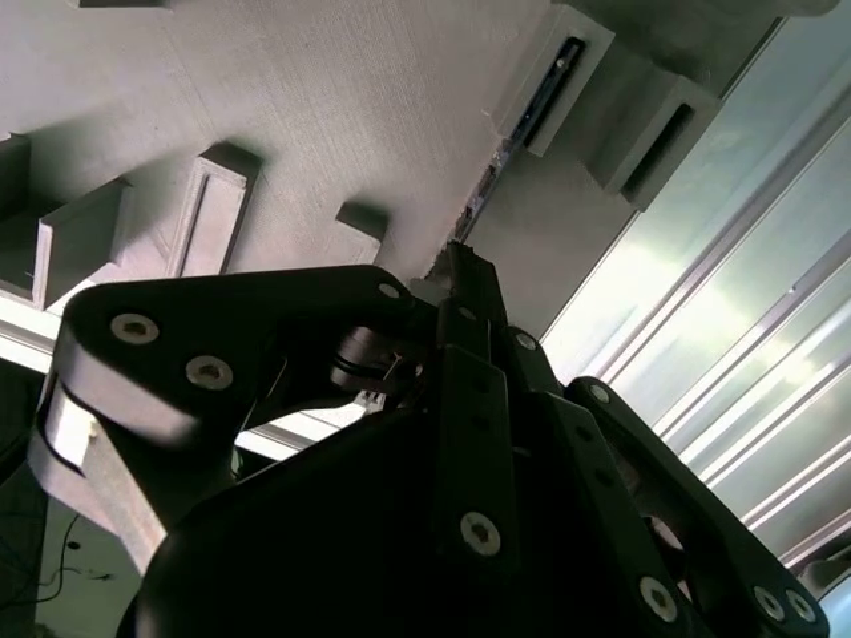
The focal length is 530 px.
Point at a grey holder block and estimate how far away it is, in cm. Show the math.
Location: (226, 172)
Edges: (184, 205), (239, 224)
Apparent size = sqrt((239 - 184)^2 + (224 - 205)^2) = 58 px
Physical size: about 1.8 cm
Distance = focal length * physical size / apparent size = 530 * 1.8 / 58 = 16.4 cm
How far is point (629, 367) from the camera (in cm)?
22.1
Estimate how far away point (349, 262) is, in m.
0.183
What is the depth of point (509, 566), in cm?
6.4
